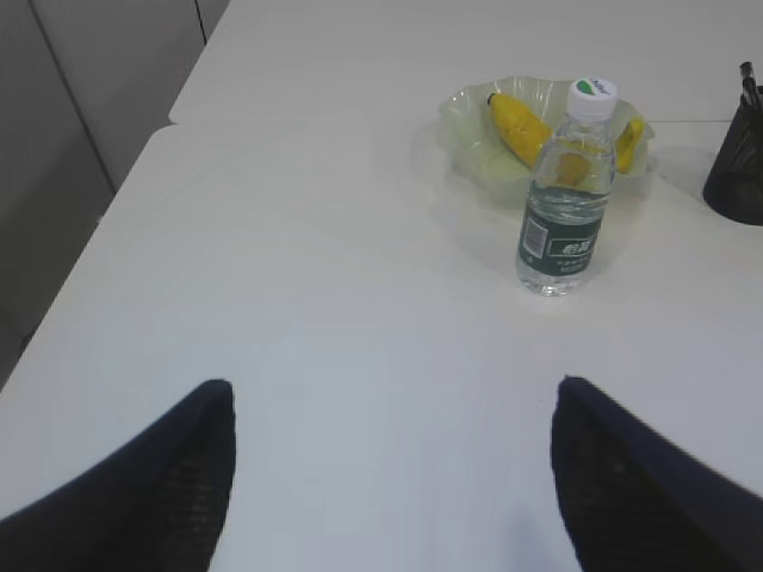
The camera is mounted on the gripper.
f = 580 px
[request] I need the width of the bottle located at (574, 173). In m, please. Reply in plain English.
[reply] The width of the bottle located at (574, 173) is 0.056 m.
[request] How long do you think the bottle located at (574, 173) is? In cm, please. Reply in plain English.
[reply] Along its longest axis, the bottle located at (574, 173) measures 17.8 cm.
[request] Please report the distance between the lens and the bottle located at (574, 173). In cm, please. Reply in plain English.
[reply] The bottle located at (574, 173) has a depth from the camera of 42.3 cm.
